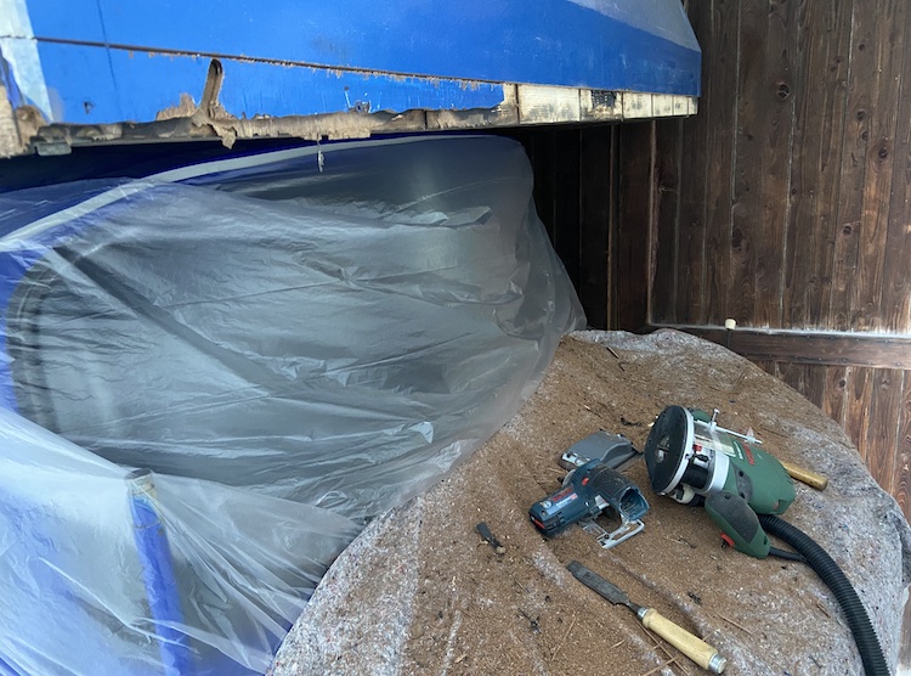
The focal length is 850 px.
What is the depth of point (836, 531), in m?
1.517
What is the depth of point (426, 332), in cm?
152.2
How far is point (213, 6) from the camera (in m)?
0.865
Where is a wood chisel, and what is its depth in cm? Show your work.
Pixel: (654, 620)
Opposite edges: (569, 564), (724, 668)
Size in the image = sqrt((724 - 569)**2 + (668 - 564)**2) = 187 px
Physical size ~ 27.0 cm
Depth = focal length * physical size / size in the image = 850 * 27.0 / 187 = 122.7 cm
